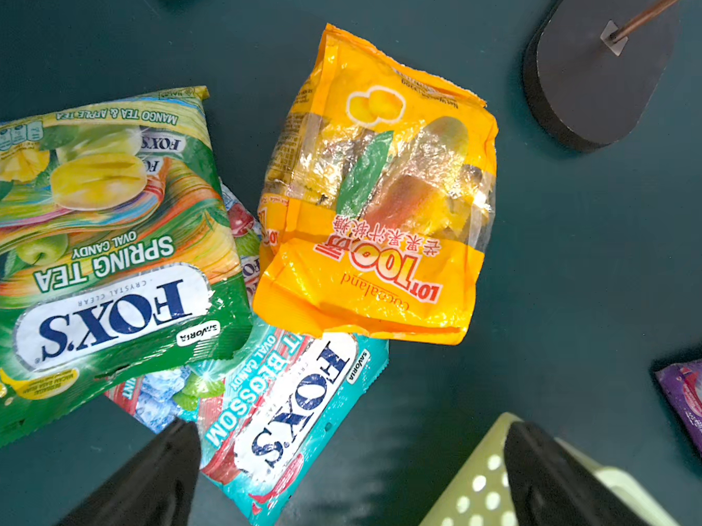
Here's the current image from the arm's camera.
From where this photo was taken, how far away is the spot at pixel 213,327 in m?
0.197 m.
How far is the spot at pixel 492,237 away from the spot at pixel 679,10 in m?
0.344 m.
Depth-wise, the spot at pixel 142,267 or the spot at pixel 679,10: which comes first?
The spot at pixel 142,267.
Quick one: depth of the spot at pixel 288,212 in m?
0.206 m.
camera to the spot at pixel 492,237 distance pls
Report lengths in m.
0.283 m.
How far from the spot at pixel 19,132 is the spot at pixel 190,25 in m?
0.124 m.
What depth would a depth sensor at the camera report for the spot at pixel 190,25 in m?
0.239 m.
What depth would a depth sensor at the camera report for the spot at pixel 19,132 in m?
0.194 m.
